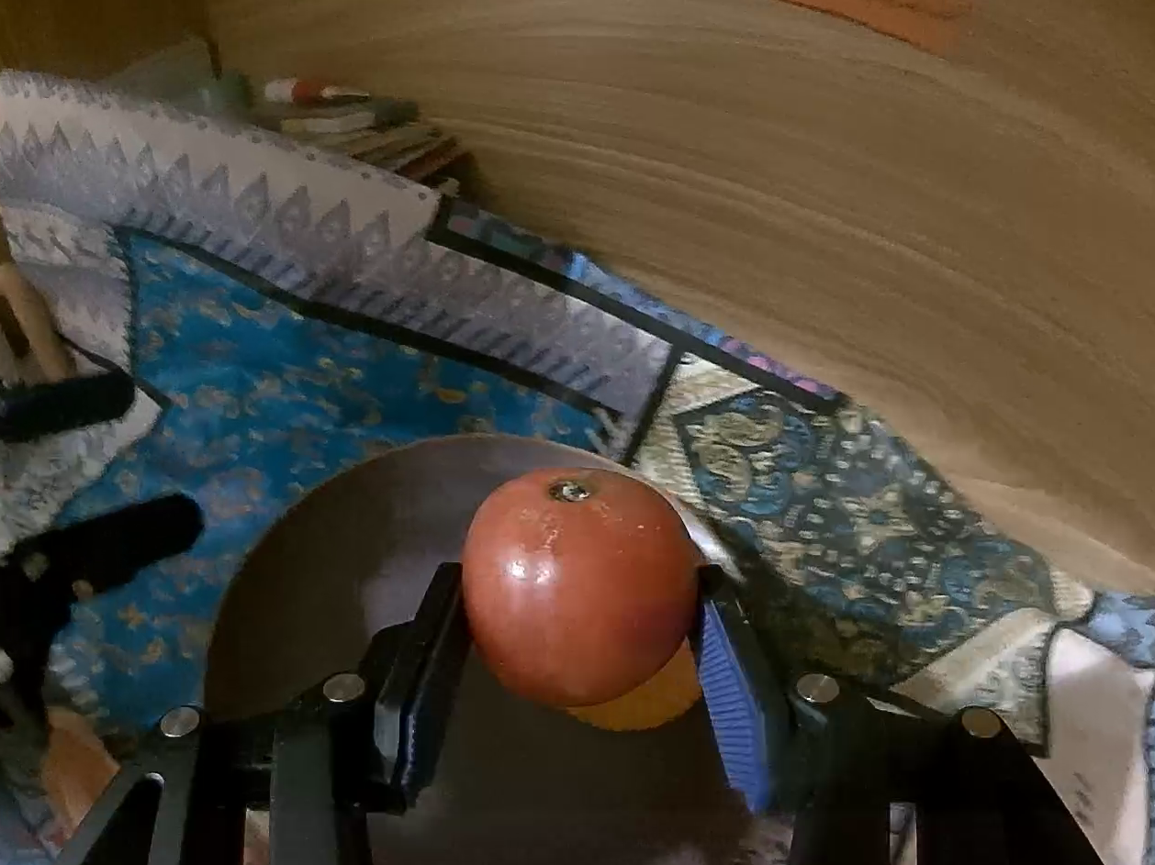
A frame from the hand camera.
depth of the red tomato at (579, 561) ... 92 mm
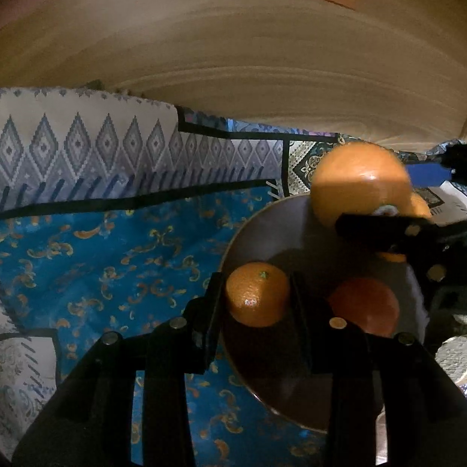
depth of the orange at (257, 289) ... 100 mm
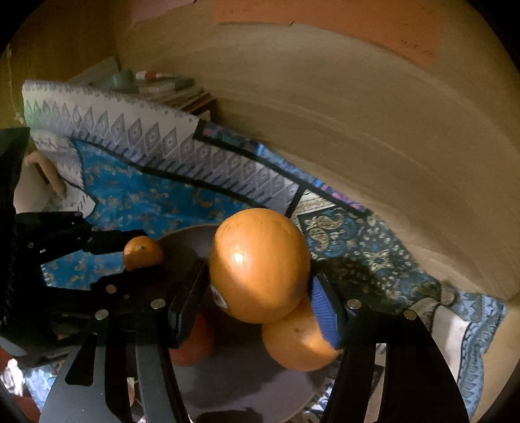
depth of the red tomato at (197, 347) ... 107 mm
